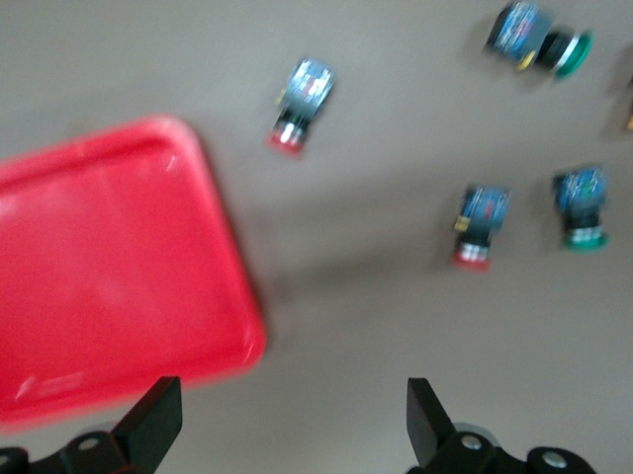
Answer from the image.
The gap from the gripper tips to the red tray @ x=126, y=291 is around 311 millimeters.
